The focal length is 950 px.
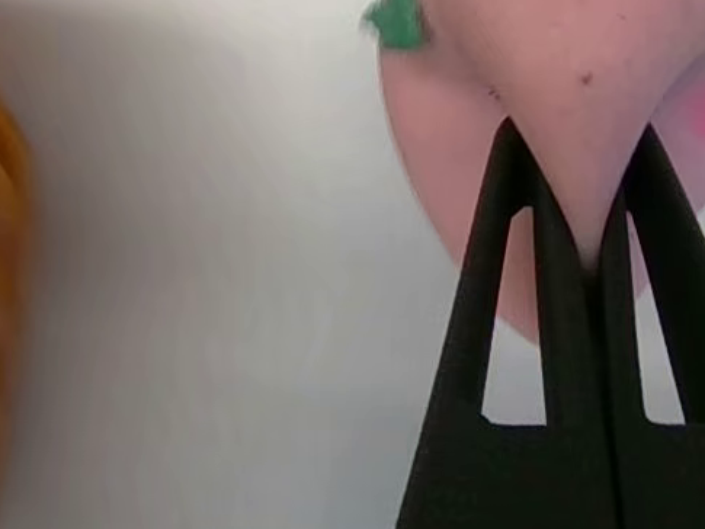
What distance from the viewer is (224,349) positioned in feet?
0.858

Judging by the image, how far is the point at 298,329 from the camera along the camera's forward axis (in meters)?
0.261

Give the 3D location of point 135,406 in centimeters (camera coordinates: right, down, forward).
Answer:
(-5.9, 3.8, 26.1)

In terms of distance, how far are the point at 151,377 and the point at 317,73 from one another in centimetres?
9.4

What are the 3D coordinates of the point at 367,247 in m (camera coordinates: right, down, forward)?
(0.004, -0.005, 0.258)

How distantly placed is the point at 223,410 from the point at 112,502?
0.039m

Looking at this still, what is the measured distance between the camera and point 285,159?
0.832 feet

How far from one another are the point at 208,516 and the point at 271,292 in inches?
2.54

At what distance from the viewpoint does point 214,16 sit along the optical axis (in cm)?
24.6

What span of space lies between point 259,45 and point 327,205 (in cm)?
4.6

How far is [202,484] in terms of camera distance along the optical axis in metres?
0.264

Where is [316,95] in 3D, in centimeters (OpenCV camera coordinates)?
(-0.9, -4.5, 25.1)

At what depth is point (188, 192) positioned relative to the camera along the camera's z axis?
0.254 meters

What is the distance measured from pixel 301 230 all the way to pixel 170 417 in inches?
2.47

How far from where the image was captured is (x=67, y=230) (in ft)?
0.832

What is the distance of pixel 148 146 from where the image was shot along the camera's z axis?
0.251 m

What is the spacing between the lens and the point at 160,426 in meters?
0.262

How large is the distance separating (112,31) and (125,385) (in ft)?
0.313
